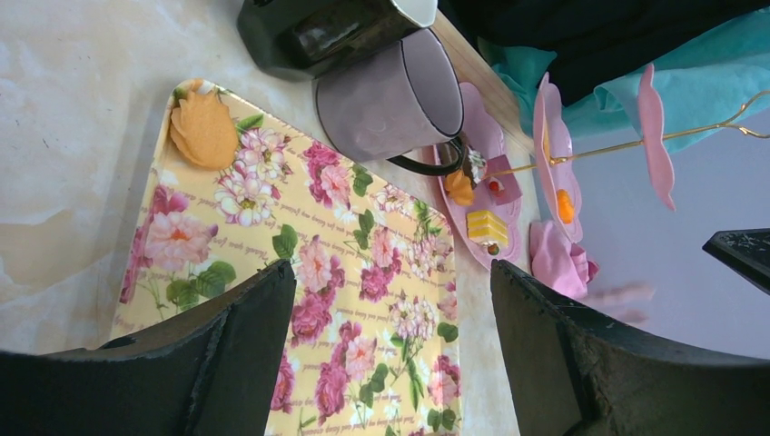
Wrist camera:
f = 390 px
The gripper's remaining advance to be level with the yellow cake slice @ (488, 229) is 0.207 m.
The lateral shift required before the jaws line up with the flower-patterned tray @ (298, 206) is 0.063 m left.
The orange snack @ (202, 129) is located 0.126 m from the end effector's fingertips.
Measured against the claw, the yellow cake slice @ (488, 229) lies right.
